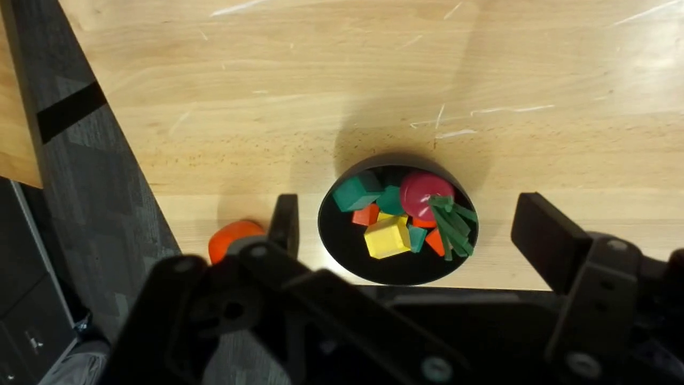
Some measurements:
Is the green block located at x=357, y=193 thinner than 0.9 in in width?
No
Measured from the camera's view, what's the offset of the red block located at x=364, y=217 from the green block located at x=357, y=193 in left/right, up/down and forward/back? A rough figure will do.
Right 0 in, down 1 in, forward 2 in
